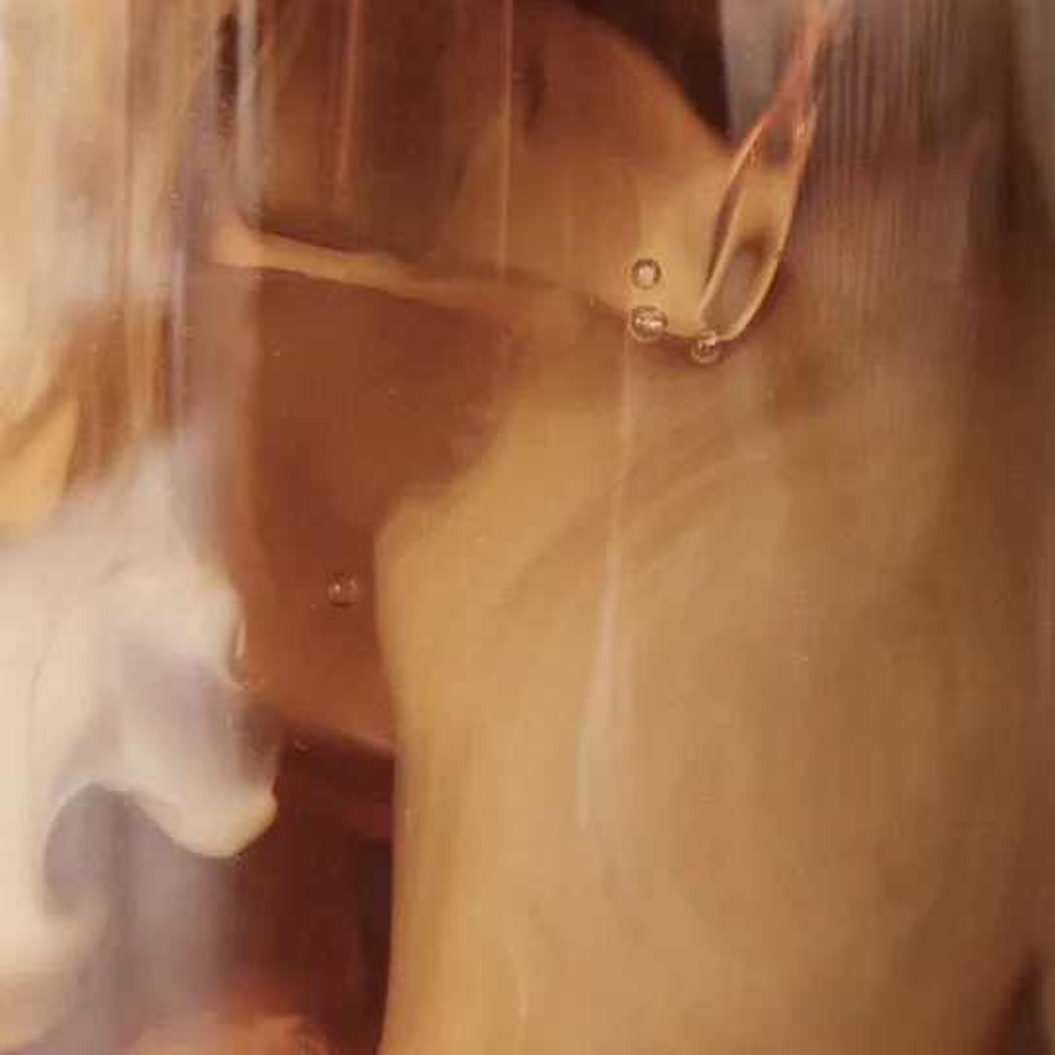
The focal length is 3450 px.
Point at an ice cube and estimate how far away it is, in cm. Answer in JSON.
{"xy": [544, 65], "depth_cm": 18.0}
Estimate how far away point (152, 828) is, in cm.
18.5
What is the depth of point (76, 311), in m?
0.185
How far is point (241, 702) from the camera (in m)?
0.182
